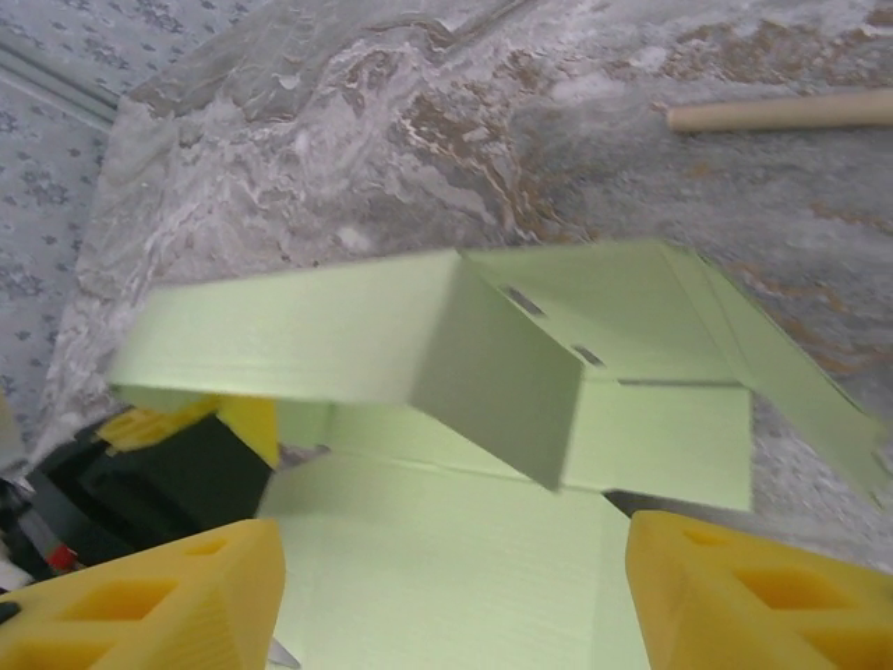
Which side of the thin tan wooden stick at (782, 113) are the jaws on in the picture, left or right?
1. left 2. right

1

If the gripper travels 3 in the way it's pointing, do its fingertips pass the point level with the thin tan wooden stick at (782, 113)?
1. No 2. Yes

1

